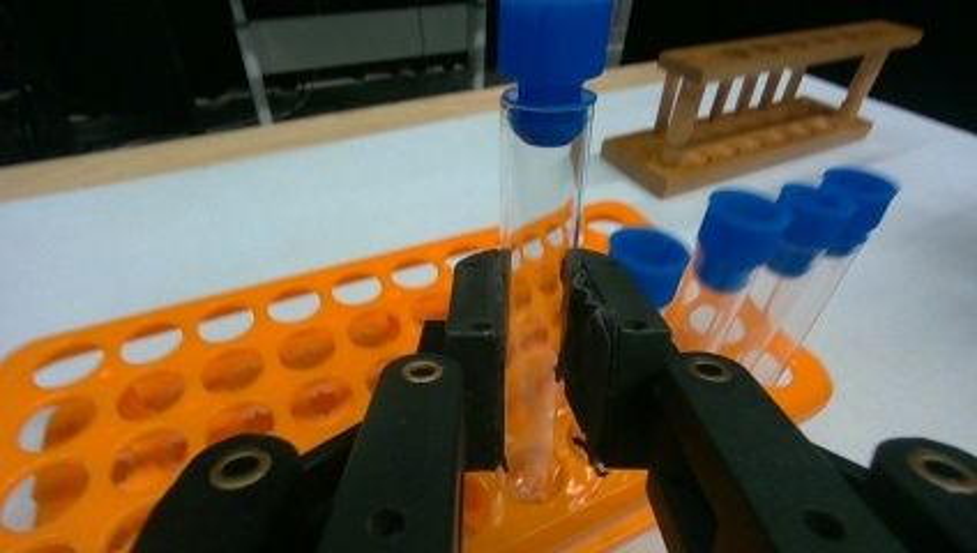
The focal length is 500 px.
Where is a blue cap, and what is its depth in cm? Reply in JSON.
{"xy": [648, 252], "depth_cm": 9.0}
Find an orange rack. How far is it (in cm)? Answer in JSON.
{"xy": [256, 360], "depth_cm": 16.1}
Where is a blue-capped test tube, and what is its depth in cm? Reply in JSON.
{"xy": [745, 222], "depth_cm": 10.1}
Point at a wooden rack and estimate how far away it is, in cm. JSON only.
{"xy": [710, 144], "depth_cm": 37.0}
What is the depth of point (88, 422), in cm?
14.5
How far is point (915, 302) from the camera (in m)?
0.267
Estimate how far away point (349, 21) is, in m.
1.563
